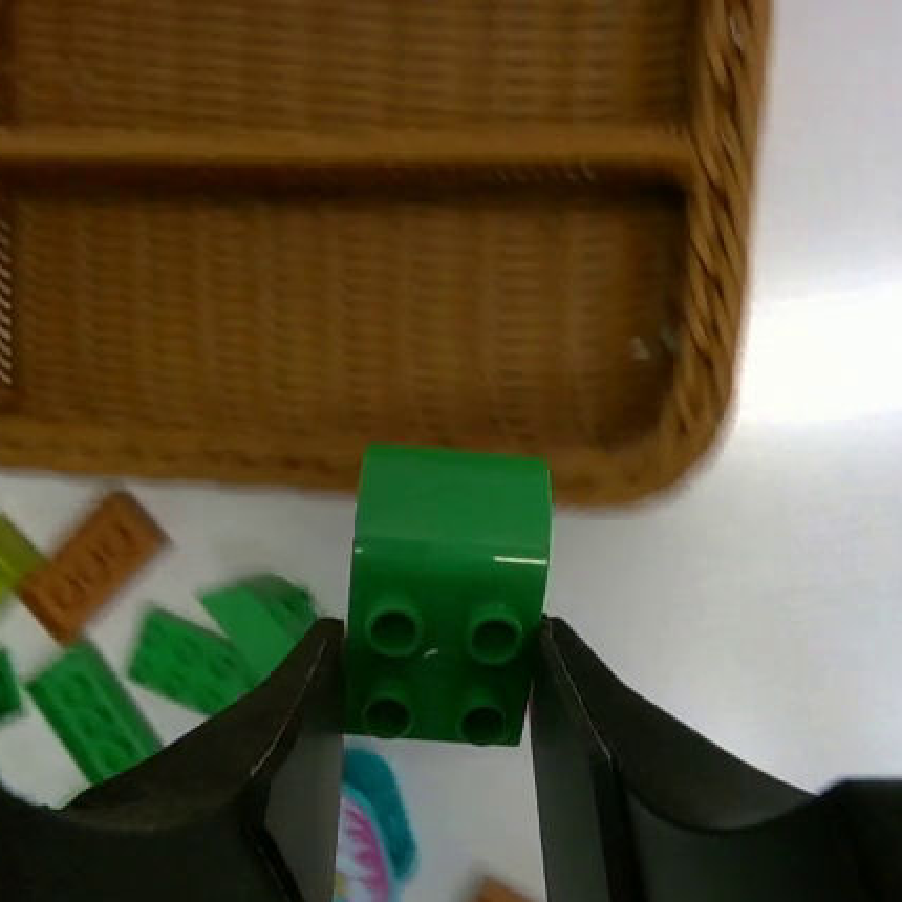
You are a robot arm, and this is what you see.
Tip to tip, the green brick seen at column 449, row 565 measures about 52 mm.
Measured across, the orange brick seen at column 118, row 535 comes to 30 mm.
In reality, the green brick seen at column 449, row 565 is 31 mm wide.
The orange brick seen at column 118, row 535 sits 324 mm from the camera.
